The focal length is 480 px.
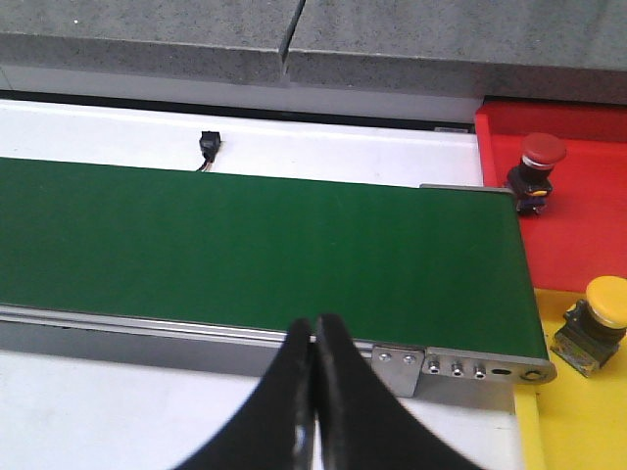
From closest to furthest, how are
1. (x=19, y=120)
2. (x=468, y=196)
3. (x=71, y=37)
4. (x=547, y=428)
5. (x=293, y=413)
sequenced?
1. (x=293, y=413)
2. (x=547, y=428)
3. (x=468, y=196)
4. (x=71, y=37)
5. (x=19, y=120)

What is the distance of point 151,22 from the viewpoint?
0.557 m

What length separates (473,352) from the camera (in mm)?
305

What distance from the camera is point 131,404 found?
0.359 meters

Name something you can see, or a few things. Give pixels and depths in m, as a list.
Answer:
- green conveyor belt (256, 250): 0.365 m
- red tray (588, 210): 0.477 m
- red button (541, 162): 0.420 m

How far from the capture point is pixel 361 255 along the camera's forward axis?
0.359 meters

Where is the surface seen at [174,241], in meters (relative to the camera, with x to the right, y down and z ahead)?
(-0.105, 0.014, 0.372)

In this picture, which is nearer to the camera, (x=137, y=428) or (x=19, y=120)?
(x=137, y=428)

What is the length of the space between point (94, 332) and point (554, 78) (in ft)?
1.574

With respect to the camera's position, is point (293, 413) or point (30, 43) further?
point (30, 43)

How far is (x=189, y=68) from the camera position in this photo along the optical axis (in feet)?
1.780

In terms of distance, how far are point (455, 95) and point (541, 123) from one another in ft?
0.338

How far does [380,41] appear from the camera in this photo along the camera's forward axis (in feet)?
1.702

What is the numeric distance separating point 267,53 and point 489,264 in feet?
1.042

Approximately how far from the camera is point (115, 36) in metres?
0.536

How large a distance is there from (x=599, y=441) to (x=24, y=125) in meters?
0.659

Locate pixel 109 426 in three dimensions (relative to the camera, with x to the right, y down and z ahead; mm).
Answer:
(-144, 146, 349)

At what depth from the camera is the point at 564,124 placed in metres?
0.536
